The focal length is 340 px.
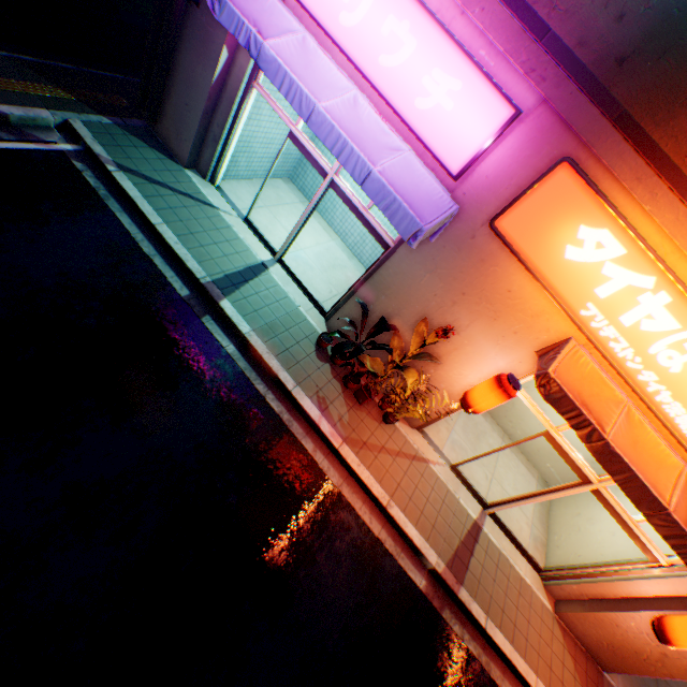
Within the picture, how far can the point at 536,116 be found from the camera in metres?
4.59

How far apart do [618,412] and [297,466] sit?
510 centimetres

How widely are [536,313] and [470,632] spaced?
19.0 feet

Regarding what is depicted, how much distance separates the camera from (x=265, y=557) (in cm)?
493

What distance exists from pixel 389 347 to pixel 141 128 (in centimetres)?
751

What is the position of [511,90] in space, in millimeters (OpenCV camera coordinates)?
(2357, -3547, 4820)

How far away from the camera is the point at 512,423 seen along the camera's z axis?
32.2 ft

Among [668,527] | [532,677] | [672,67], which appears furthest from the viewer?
[532,677]

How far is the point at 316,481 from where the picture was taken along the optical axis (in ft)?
19.7

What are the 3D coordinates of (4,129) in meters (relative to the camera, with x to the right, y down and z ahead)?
(-5.96, -3.77, 6.05)

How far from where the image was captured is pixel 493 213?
209 inches

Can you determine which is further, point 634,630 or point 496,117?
point 634,630

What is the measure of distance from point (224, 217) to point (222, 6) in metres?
3.56

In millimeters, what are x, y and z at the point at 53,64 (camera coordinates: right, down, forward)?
(-6138, -5889, 7262)

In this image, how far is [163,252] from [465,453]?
8.09 meters

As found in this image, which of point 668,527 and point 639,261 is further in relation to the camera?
point 668,527

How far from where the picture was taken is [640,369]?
495 centimetres

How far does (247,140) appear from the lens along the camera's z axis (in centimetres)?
798

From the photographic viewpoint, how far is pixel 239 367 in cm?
630

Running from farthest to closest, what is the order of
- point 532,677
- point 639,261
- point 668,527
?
point 532,677, point 668,527, point 639,261

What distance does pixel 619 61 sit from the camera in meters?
3.83

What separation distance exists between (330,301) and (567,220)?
515 centimetres

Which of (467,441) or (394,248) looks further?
(467,441)
